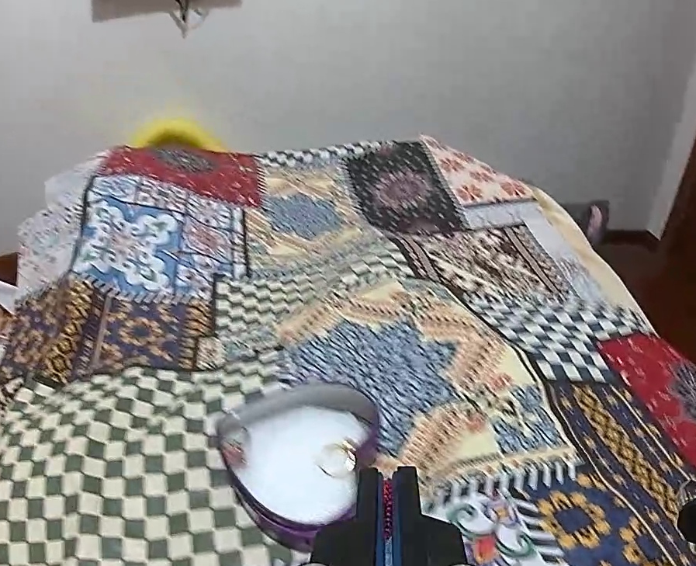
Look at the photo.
[INFO] purple heart-shaped box pixel: (302, 460)
[INFO] the patchwork bed located at (93, 484) z-depth: 26 centimetres
